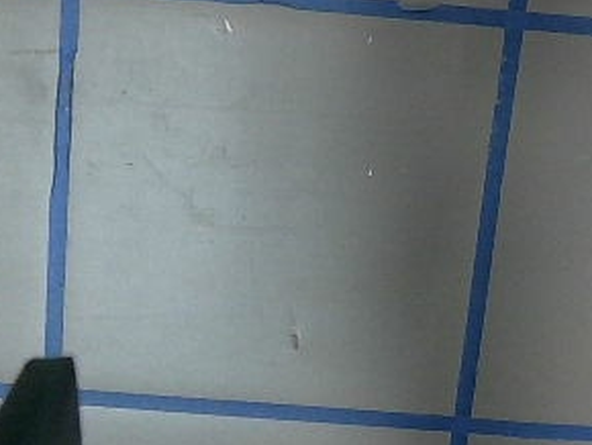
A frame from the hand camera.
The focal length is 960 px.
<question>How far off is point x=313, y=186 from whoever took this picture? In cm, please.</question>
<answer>That's 52.8 cm.</answer>
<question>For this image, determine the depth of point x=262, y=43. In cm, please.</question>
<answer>I'd estimate 50.6 cm.</answer>
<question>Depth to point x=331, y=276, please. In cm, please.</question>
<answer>Point x=331, y=276 sits about 54.3 cm away.</answer>
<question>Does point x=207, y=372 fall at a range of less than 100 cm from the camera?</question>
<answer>yes</answer>
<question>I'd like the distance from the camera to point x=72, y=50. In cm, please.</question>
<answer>50.4 cm.</answer>
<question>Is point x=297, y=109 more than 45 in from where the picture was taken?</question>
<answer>no</answer>
